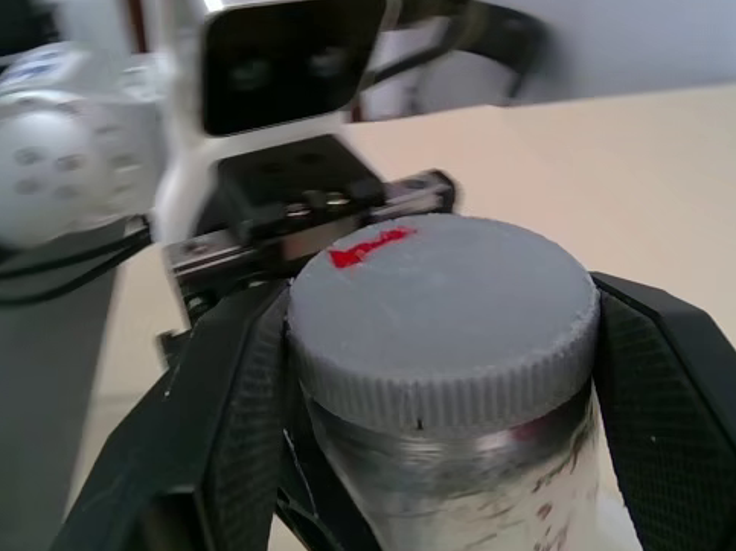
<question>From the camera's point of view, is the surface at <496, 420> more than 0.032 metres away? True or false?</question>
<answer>true</answer>
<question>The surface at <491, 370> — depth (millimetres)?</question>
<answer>77 millimetres</answer>
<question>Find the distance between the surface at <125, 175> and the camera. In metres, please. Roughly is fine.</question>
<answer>0.21 metres</answer>
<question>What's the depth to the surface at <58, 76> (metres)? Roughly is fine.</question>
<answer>0.20 metres</answer>
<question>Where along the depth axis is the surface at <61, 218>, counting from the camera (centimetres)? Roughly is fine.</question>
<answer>21 centimetres</answer>
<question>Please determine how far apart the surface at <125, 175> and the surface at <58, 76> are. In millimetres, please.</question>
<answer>38 millimetres</answer>
